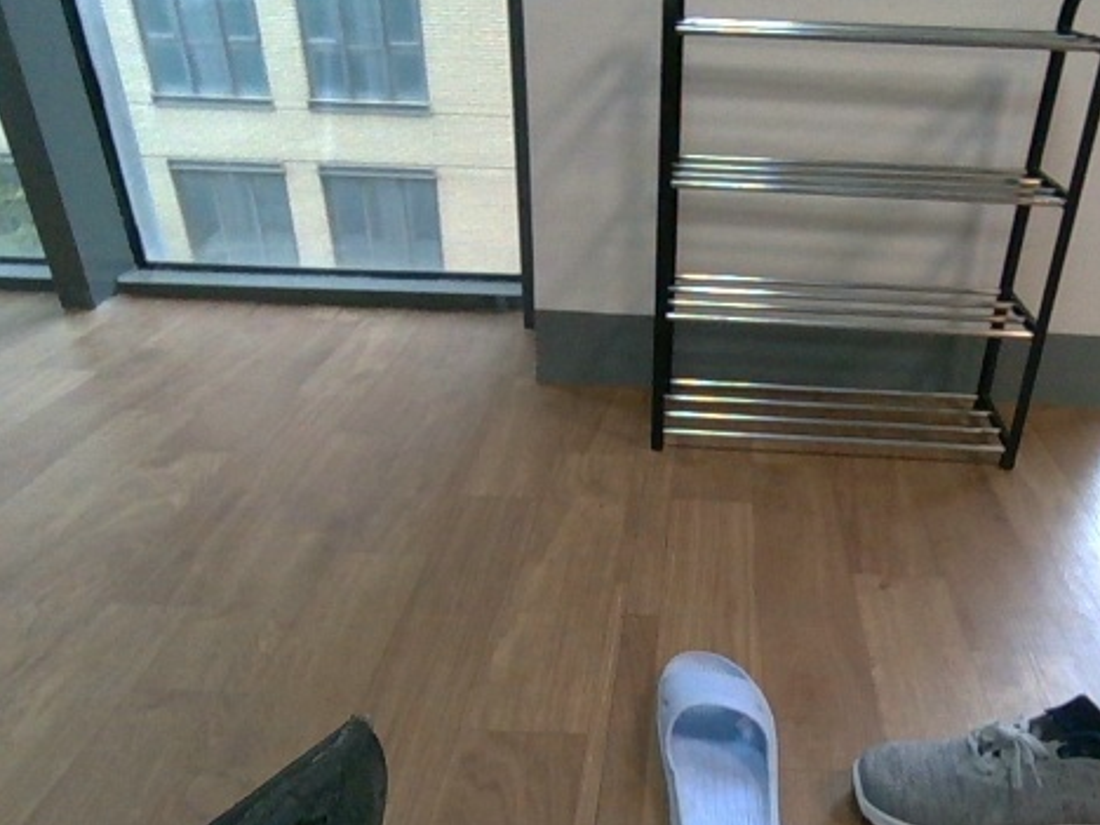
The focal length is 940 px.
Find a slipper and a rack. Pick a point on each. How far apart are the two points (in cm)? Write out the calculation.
Slipper: at (718, 743), depth ≈ 75.7 cm
Rack: at (699, 412), depth ≈ 139.0 cm
Gap in the image plane ≈ 36.3 cm
Depth gap = 139.0 − 75.7 = 63.3 cm
Total distance = √(gap in the image plane² + depth gap²) = √(36.3² + 63.3²) = 73.0 cm
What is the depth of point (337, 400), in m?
1.43
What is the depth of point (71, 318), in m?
1.77
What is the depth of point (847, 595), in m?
0.99
